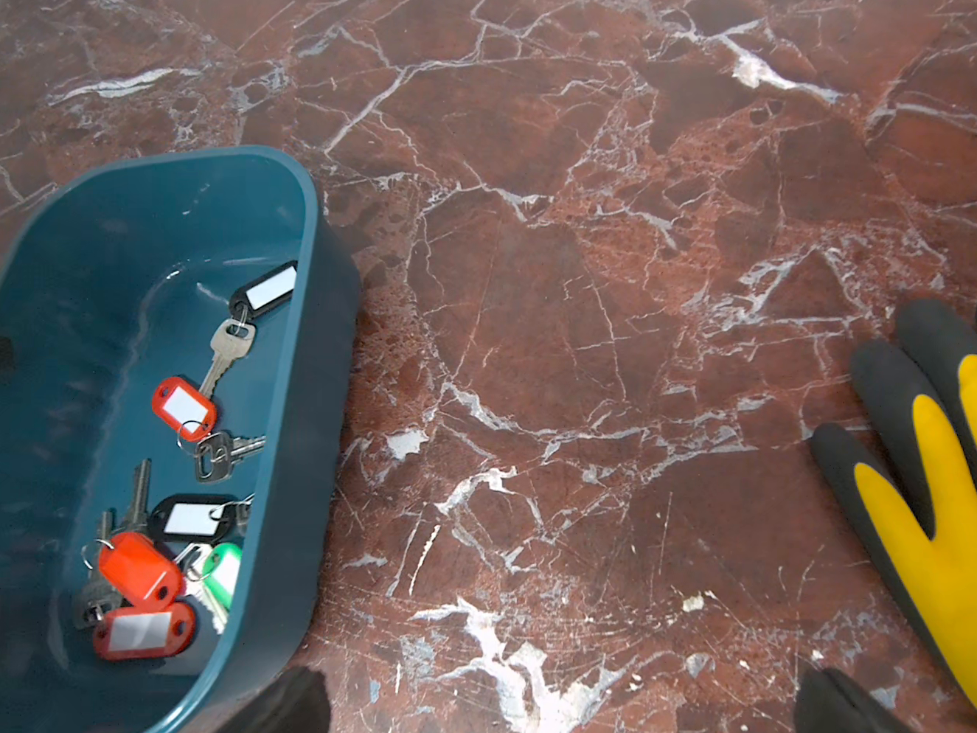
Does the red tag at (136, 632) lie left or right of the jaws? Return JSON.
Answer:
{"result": "left"}
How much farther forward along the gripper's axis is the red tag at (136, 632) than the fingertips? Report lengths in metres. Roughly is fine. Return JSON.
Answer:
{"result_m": 0.10}
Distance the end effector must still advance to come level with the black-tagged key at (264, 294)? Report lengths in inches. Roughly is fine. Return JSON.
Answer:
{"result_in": 9}
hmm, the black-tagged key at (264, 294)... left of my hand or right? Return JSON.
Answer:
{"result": "left"}
